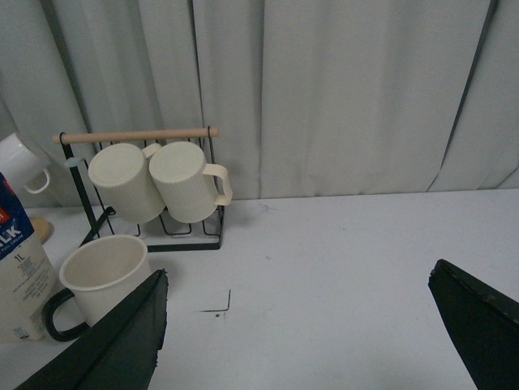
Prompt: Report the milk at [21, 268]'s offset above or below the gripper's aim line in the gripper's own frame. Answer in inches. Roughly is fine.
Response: In gripper coordinates, the vertical correction needed to align with the milk at [21, 268] is 7in down.

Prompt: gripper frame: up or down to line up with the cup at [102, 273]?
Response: In gripper coordinates, pointing straight at the cup at [102, 273] requires the gripper to move down.

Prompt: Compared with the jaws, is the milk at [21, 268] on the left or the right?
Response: For alignment with the milk at [21, 268], the direction of travel is left.

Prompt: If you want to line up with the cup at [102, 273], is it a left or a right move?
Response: To grasp the cup at [102, 273], the jaws have to slide left.

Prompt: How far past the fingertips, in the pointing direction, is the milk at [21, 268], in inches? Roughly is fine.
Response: Counting only the direction the gripper points, the milk at [21, 268] is ahead of the jaw tips by 8in.

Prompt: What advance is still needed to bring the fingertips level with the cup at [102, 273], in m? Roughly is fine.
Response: In the gripper's forward direction, the gap from the tips to the cup at [102, 273] measures 0.23m.

